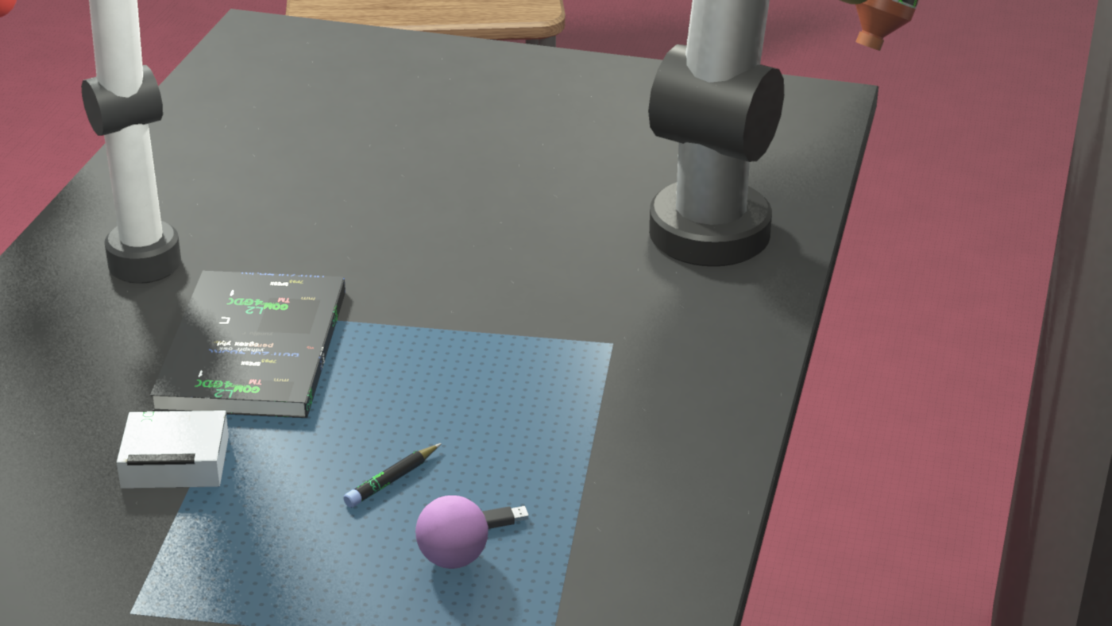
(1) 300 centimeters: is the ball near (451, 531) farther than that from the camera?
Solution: no
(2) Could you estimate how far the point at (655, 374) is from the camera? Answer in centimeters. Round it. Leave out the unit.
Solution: 173
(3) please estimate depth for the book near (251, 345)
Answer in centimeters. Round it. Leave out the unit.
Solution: 174
